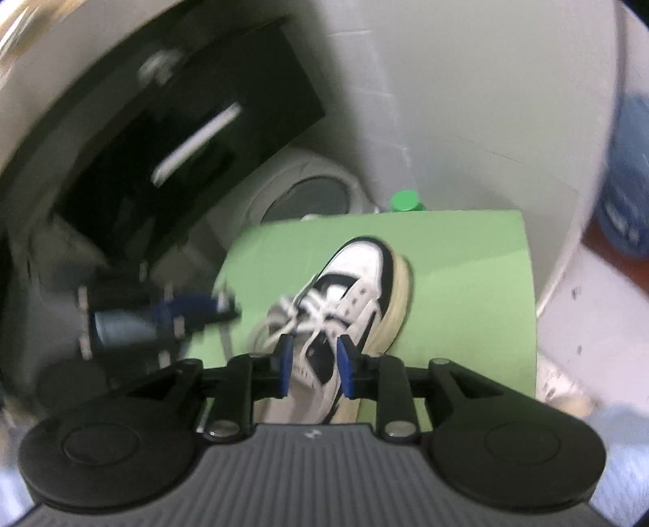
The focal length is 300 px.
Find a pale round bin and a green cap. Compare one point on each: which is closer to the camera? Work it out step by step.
Pale round bin: at (308, 195), depth ≈ 57.4 cm
Green cap: at (405, 201), depth ≈ 46.1 cm
Depths: 46.1 < 57.4
Answer: green cap
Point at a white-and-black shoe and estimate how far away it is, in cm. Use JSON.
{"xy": [357, 292], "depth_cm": 25.4}
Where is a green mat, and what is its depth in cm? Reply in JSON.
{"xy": [467, 284], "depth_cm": 30.5}
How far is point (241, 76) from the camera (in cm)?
36.3
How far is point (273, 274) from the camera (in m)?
0.431
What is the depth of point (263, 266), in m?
0.449
